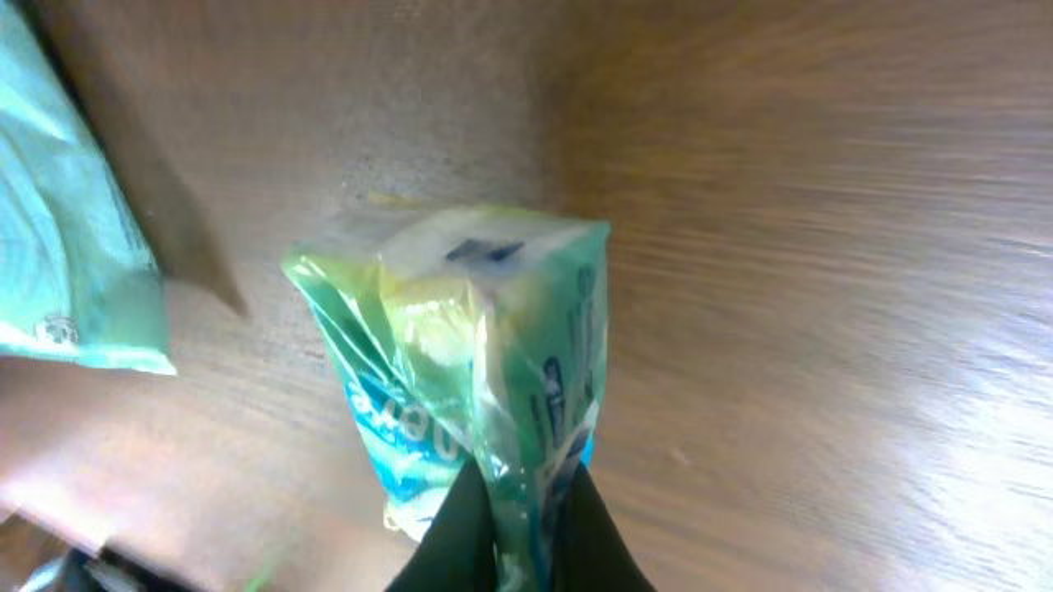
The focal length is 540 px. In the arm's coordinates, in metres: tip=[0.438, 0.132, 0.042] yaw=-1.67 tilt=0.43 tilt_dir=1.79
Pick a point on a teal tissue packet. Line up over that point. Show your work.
Teal tissue packet: at (83, 298)
Spot straight below the gripper: (595, 351)
Offset right in the picture ≈ -0.164 m
Offset up in the picture ≈ -0.014 m (measured parallel to the ground, though from here the point appears above the landing spot)
Picture right, in the arm's axes = (cos(yaw), sin(yaw)) = (cos(-1.67), sin(-1.67)) = (-0.099, -0.995)
Picture up, in the arm's axes = (-sin(yaw), cos(yaw)) = (0.995, -0.099)
Move = offset right * picture right + offset up * picture up = -0.164 * (-0.099, -0.995) + (-0.014) * (0.995, -0.099) = (0.002, 0.165) m
Target = tip + move = (0.438, 0.132) + (0.002, 0.165) = (0.440, 0.297) m
Distance to move = sqrt(0.002^2 + 0.165^2) = 0.165 m
Lined up before moving (within 0.02 m)? 0.165 >= 0.02, so no
